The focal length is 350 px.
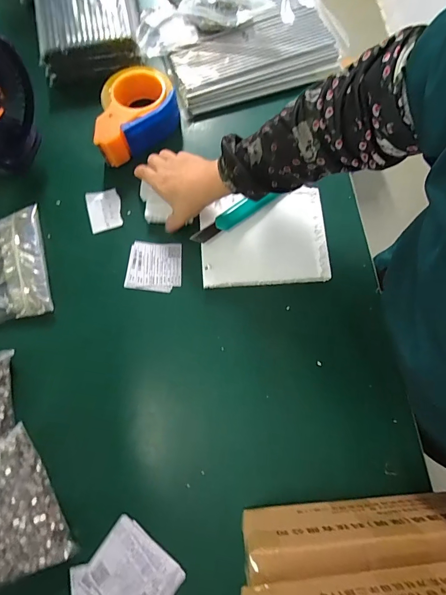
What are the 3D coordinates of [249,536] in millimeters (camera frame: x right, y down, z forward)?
(25, 223, 359)

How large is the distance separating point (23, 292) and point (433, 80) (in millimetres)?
484

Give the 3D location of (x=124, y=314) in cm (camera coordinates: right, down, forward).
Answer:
(-13.1, 1.7, 47.7)

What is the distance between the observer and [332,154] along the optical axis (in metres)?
0.327

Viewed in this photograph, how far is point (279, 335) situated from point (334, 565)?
0.230 meters

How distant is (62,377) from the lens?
17.99 inches

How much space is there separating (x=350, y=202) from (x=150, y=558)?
0.512 m

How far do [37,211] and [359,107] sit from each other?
441mm

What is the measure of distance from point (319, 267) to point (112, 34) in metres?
0.459

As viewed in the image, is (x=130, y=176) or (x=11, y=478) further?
(x=130, y=176)

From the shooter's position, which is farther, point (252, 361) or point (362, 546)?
point (252, 361)

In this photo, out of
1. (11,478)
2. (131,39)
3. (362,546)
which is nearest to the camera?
(362,546)

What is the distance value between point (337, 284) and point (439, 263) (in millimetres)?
243

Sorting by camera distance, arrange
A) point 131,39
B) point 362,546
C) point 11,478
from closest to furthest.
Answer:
1. point 362,546
2. point 11,478
3. point 131,39

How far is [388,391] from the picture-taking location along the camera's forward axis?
44.5 cm

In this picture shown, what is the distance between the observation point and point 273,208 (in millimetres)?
481

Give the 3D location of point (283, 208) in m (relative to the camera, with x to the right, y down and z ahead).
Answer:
(0.086, -0.131, 0.488)

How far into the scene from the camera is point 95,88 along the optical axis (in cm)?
55.6

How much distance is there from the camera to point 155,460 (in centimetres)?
44.3

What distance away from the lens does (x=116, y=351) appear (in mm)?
468

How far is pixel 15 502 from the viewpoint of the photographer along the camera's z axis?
1.312 feet

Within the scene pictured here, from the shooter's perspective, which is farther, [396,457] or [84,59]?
[84,59]

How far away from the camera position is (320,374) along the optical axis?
0.462 meters
